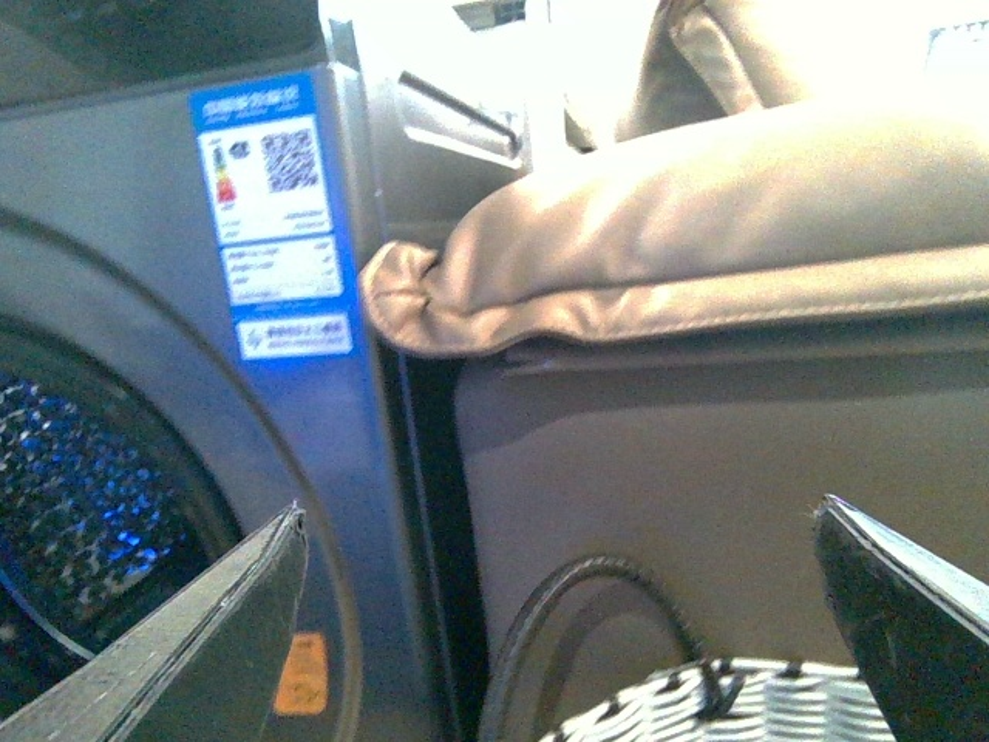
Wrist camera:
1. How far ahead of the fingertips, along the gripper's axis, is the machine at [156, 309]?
226 millimetres
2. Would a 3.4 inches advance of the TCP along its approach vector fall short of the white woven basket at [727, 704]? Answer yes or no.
yes
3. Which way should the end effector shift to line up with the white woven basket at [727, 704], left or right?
right
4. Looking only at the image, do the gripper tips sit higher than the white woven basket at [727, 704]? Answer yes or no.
yes
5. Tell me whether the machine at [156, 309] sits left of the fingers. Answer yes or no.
yes
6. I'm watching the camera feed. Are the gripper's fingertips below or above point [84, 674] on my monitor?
above
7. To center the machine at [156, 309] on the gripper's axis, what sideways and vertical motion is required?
left: 191 millimetres, then down: 62 millimetres
